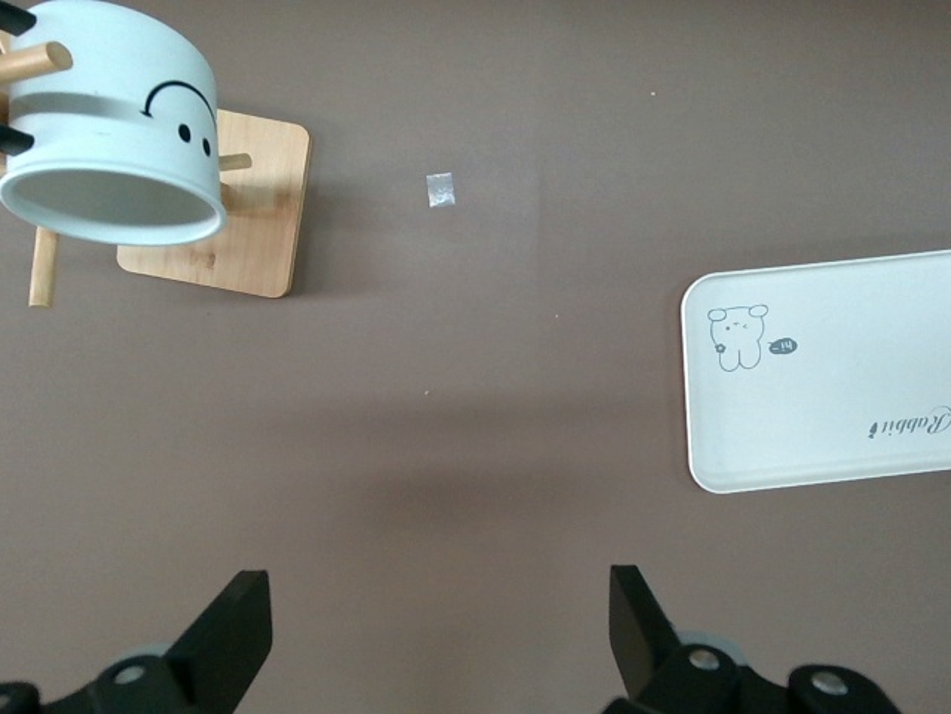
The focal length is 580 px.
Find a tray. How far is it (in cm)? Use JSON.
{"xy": [818, 365], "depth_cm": 56.2}
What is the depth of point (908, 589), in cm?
59.4
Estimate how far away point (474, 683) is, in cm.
59.6
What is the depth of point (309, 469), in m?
0.57
